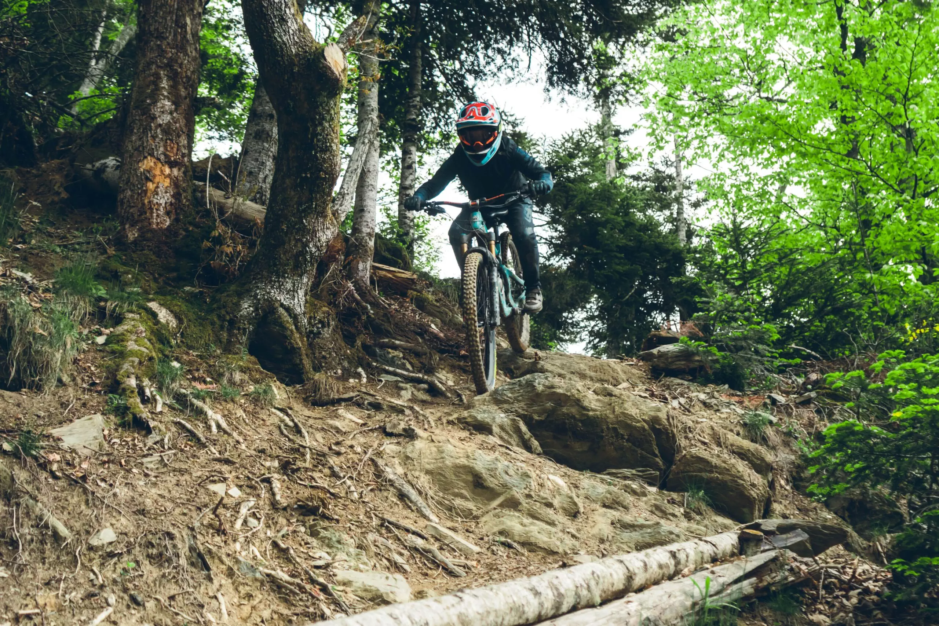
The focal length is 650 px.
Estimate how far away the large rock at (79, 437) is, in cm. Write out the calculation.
Opposite edges: (49, 433), (103, 433)
Real size ≈ 31.7 cm
Apparent size = 103 − 49 = 54 px
Distance = focal length × real size ÷ apparent size = 650 × 31.7 ÷ 54 = 381.6 cm
